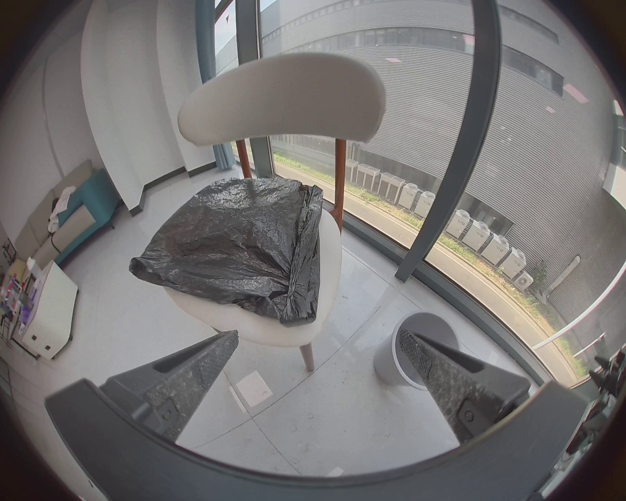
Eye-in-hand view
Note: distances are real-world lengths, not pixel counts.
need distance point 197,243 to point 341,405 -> 65.1 cm or so.
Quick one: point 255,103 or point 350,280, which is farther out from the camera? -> It would be point 350,280.
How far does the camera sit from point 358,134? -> Depth: 26.3 cm.
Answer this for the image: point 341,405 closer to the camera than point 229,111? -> Nope.
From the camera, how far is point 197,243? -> Maybe 28.3 cm.
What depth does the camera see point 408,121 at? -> About 54.1 cm from the camera.
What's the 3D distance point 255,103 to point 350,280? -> I'd say 75.7 cm.
